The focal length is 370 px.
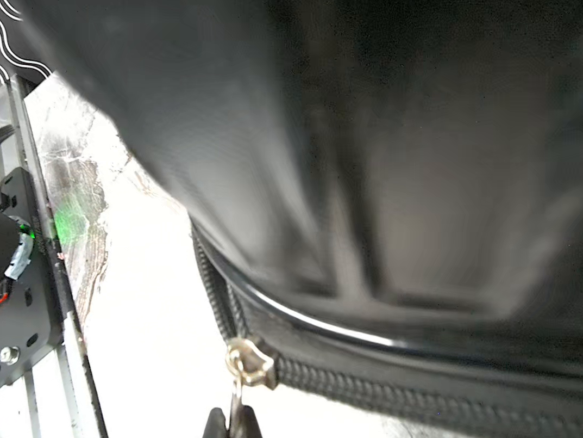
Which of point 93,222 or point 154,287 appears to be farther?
point 93,222

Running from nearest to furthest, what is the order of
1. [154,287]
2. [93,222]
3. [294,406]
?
[294,406] → [154,287] → [93,222]

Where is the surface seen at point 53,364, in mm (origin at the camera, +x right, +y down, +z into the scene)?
(-165, 94, 230)

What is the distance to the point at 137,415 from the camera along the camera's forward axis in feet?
0.652

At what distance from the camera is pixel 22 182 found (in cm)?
31.8

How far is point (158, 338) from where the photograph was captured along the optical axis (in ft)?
0.713

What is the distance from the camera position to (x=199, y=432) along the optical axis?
0.186 m

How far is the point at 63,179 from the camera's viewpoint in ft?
1.052

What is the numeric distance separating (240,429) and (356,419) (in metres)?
0.106

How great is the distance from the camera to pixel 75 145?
1.112 feet

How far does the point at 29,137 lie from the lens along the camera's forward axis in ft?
1.221

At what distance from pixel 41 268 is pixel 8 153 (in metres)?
0.194

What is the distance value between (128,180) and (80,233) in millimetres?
57

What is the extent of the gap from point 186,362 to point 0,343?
15.5 cm

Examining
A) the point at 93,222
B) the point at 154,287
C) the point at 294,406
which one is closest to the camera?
the point at 294,406

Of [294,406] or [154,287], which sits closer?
[294,406]

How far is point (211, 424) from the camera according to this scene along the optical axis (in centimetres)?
8.0

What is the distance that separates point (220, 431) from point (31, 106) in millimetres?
478

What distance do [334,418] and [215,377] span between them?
0.066 m

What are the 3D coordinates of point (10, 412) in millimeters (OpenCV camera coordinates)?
(-191, 122, 220)

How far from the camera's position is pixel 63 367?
22.8 centimetres

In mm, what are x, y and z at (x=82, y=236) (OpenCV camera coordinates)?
(-173, 14, 278)
